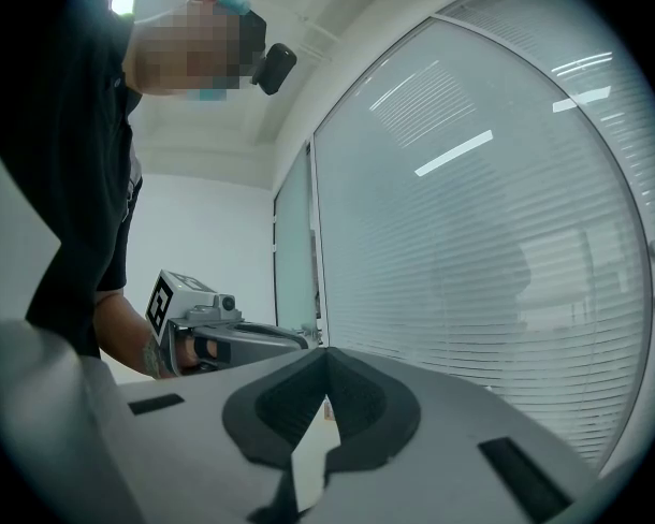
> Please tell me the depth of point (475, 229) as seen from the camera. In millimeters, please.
316
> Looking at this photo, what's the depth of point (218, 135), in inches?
62.8
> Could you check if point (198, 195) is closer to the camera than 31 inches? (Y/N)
N.
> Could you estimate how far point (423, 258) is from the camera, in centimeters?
43.2
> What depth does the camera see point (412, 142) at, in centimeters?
44.6
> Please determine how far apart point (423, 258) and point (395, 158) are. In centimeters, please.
37.4
